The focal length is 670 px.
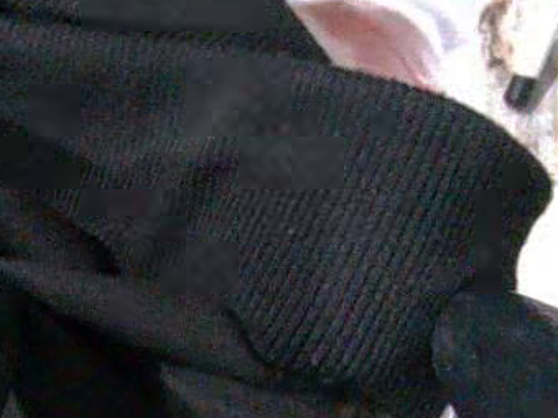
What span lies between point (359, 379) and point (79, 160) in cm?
5.7

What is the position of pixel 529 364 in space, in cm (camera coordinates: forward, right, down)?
(8.1, 2.9, 1.8)

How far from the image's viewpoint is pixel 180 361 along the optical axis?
98mm

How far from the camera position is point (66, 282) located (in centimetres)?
9.8

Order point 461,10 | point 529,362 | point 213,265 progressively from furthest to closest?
point 461,10 → point 213,265 → point 529,362

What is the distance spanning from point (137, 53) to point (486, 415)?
72 mm

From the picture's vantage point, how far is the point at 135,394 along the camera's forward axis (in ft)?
0.333

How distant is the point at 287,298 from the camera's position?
97 mm

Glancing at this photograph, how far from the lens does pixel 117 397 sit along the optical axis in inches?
3.94

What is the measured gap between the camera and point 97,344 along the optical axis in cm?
9.9

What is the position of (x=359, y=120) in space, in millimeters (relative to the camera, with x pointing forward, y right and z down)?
(93, 10, -11)

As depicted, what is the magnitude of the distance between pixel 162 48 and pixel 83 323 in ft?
0.145

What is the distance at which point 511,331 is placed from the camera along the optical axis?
0.286 feet

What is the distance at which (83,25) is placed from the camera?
11.0 cm

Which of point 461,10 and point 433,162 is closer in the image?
point 433,162

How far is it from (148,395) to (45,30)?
0.061 m

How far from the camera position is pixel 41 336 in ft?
0.314

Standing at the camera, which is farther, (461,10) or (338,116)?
(461,10)

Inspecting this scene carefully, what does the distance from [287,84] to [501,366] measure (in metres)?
0.047

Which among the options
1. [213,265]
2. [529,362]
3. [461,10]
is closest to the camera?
[529,362]

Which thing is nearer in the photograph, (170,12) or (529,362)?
(529,362)

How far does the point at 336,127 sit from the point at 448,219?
1.9cm

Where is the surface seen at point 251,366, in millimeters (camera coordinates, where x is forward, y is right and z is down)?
(97, -4, 23)
